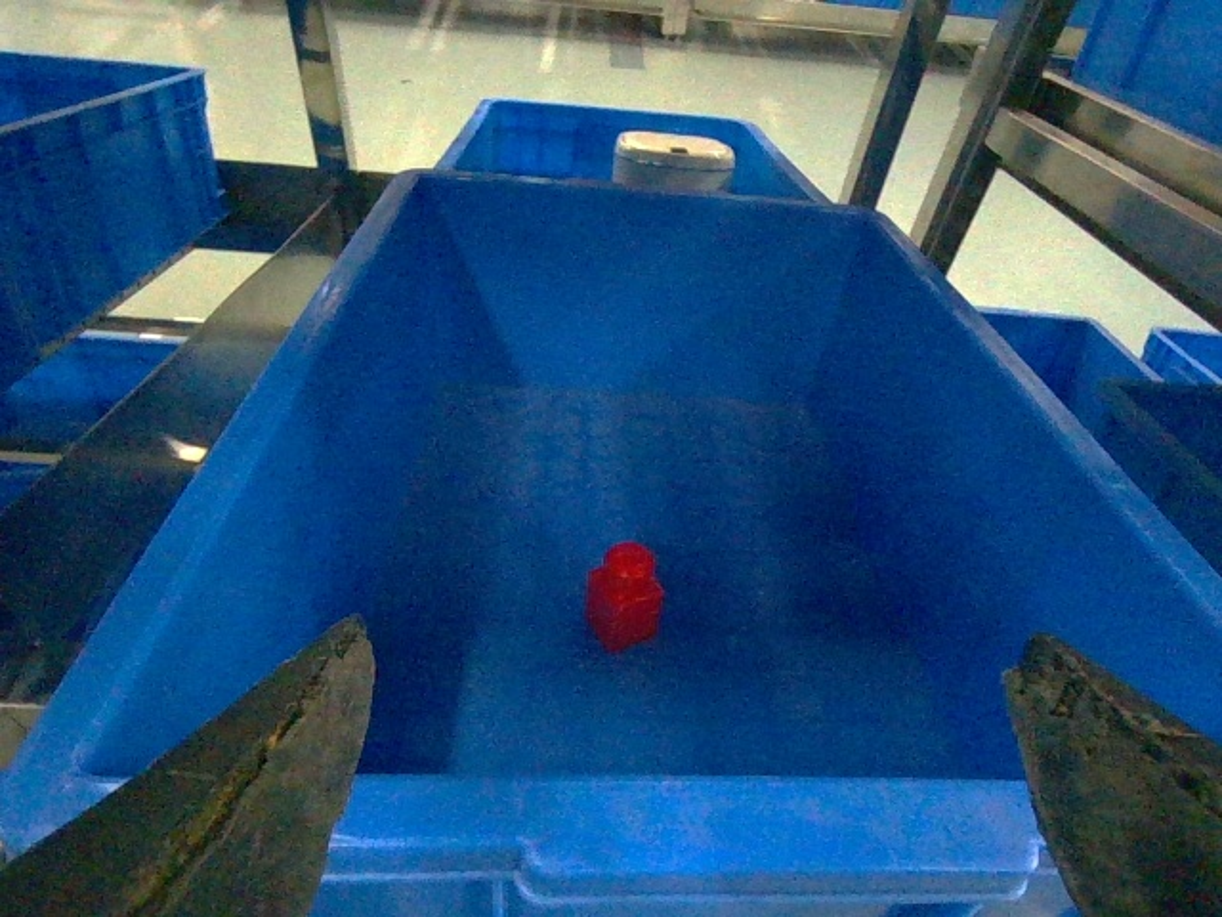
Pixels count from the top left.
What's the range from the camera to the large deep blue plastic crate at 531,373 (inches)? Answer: About 25in
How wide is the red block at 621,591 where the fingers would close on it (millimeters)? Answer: About 43mm
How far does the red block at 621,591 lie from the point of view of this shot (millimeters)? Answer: About 405mm
